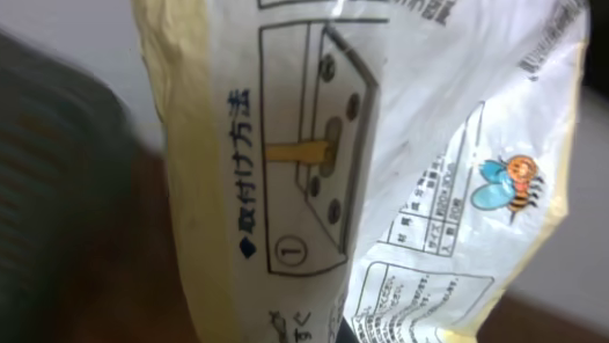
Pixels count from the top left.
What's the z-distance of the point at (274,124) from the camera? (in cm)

7.2 cm

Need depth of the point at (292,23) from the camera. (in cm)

6.8 cm

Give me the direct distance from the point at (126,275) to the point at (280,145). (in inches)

17.3 in

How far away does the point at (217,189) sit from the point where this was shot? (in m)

0.076 m

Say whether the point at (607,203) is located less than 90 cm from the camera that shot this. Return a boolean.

true

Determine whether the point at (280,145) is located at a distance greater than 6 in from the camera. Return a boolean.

false

